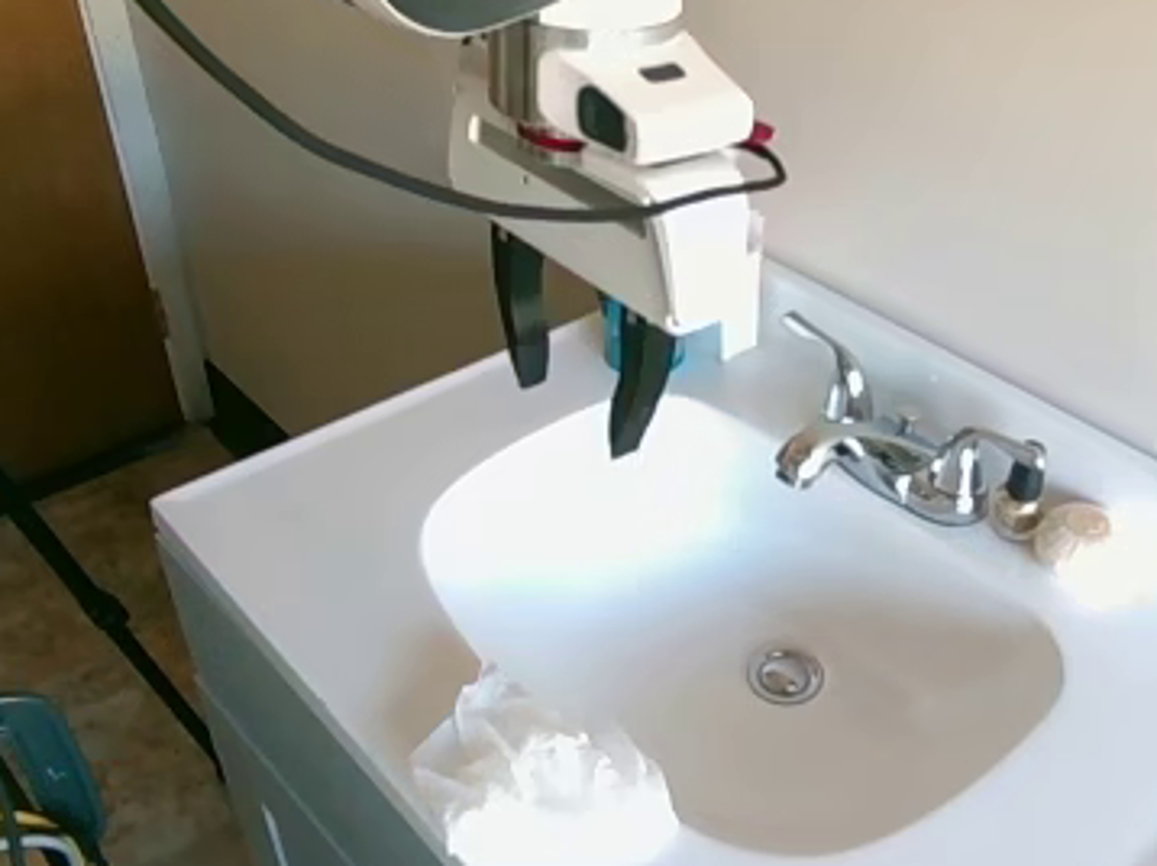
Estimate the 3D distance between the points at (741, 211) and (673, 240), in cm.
3.9
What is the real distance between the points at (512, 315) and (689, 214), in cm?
17.8
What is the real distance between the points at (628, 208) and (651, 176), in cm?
3.3
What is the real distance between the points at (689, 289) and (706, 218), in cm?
3.2
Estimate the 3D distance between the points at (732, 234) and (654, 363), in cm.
9.1
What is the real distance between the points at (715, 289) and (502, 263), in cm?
16.3
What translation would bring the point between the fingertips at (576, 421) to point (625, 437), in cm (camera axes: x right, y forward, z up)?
3.0, -4.3, -0.7
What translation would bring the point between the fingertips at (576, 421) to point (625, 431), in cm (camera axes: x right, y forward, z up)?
3.0, -4.7, -0.4
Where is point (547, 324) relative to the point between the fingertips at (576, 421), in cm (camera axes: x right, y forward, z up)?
-1.7, 1.0, 5.3
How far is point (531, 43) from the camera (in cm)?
53.7
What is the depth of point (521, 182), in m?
0.62
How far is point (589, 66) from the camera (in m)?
0.54
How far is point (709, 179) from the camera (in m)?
0.54
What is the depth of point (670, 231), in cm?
53.1
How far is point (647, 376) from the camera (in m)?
0.62
